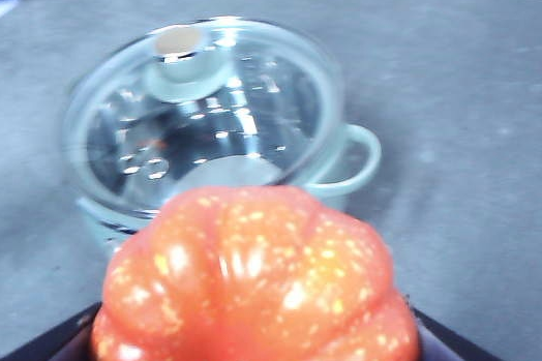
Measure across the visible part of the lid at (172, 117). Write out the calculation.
Real size ≈ 24.1 cm
Endpoints: (63, 146), (338, 75)
Size in the image = sqrt((338 - 63)^2 + (146 - 75)^2) = 284 px
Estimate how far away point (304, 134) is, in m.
0.46
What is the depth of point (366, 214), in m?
0.47
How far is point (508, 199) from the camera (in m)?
0.46
